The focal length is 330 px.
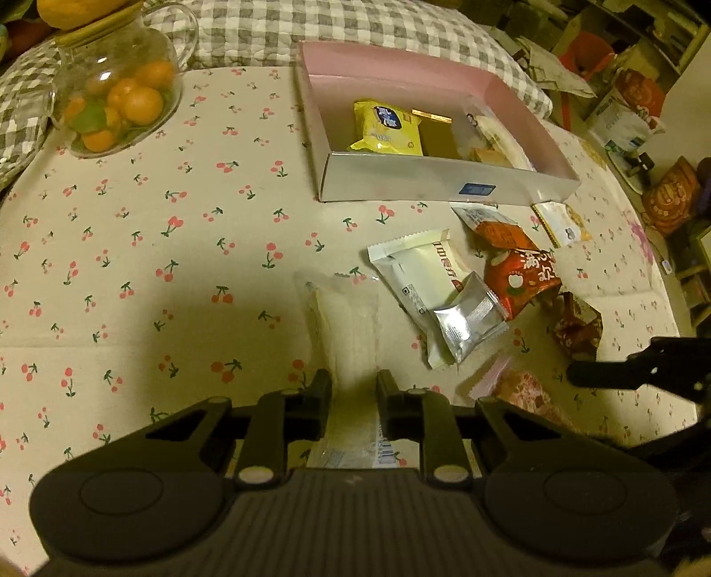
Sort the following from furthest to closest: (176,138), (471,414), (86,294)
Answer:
(176,138)
(86,294)
(471,414)

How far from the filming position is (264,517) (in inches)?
1.84

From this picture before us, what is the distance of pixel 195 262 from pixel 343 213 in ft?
0.35

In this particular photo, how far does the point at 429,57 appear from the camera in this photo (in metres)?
0.30

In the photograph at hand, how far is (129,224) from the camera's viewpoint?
0.640 feet

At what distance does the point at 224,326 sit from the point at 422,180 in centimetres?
16.8

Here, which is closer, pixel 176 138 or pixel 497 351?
pixel 497 351

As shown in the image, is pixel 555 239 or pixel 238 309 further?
pixel 555 239

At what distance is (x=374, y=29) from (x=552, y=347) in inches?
15.27

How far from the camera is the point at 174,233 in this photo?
0.655 ft

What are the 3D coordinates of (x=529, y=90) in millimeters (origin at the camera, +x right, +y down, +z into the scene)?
(267, -318, 369)

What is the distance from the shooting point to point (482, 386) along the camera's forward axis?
0.19 metres

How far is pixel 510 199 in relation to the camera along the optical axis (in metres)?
0.26

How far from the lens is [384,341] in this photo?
7.76 inches

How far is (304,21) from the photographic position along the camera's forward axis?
27.3cm

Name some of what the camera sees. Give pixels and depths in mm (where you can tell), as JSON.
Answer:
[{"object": "pink cardboard box", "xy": [449, 184], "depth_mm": 234}, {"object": "clear plastic snack packet", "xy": [344, 323]}]

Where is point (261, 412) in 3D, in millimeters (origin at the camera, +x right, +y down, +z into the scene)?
(-26, 31, 87)

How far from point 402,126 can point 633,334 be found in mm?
310
